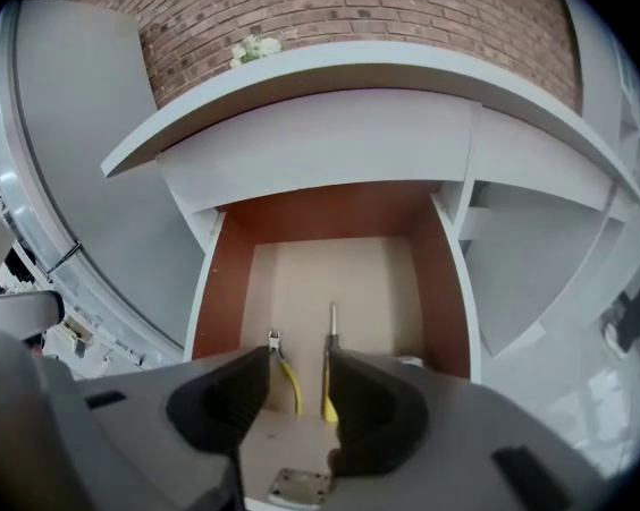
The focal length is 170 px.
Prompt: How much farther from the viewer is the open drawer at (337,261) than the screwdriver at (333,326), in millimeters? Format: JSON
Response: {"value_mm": 43}

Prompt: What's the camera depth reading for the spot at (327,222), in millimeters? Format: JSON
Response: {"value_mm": 262}

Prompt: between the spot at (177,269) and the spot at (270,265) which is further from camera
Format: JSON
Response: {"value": "spot at (177,269)"}

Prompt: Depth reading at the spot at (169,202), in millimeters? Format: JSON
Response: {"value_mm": 491}

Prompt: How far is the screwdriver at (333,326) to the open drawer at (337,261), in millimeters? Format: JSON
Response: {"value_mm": 102}

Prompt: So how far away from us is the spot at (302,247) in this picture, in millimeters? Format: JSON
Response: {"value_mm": 296}

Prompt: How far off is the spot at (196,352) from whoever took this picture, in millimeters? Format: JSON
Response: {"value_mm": 154}

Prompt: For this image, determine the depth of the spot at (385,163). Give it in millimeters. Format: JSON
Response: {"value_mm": 139}

